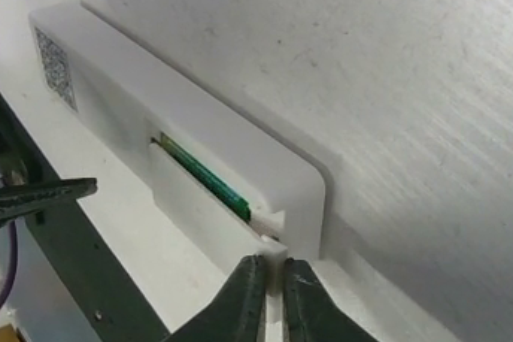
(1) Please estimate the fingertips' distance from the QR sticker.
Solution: 126 millimeters
